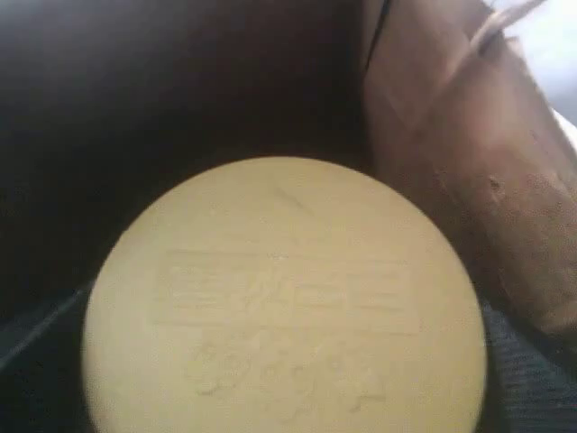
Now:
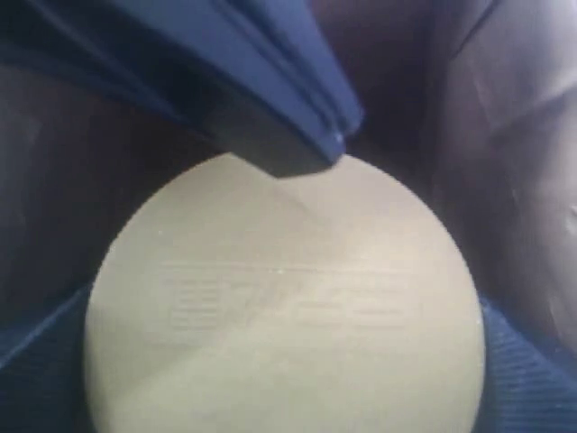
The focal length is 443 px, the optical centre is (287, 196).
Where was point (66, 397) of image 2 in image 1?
on the gripper
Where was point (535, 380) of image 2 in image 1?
on the gripper
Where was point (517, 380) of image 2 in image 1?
on the gripper
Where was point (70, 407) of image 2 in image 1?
on the gripper
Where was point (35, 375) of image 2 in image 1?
on the gripper
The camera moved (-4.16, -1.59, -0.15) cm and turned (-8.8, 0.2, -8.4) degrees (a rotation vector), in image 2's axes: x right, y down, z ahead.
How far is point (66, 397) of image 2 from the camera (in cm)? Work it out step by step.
Match in image 1: it moves with the camera, so can't triangulate
Estimated depth ≈ 6.7 cm
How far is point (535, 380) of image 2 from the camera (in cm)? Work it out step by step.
Match in image 1: it moves with the camera, so can't triangulate
Estimated depth ≈ 6.6 cm
